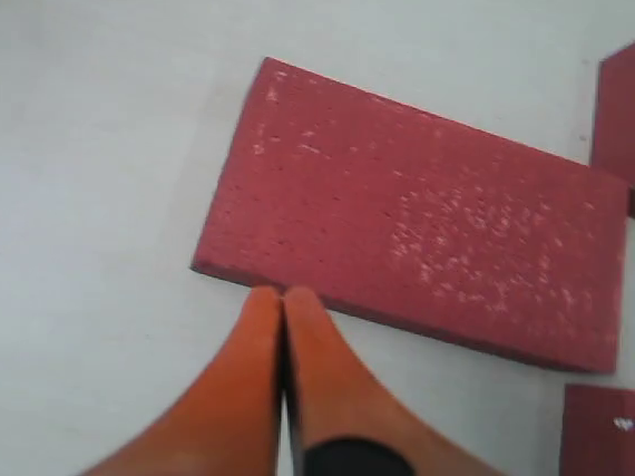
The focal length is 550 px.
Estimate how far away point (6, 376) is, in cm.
27.8
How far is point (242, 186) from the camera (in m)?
0.287
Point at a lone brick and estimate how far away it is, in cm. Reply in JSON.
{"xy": [422, 232], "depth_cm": 30.3}
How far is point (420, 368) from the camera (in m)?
0.331
